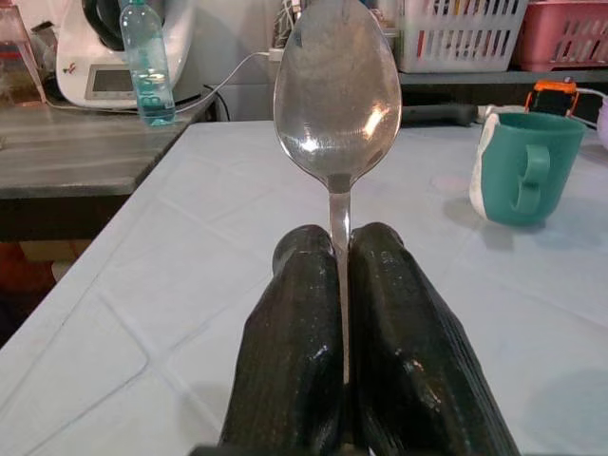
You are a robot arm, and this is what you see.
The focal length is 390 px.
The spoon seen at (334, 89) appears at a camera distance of 12 centimetres.
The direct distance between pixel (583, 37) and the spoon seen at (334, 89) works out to 85 centimetres.
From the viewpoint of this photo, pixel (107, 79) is 81 centimetres away.
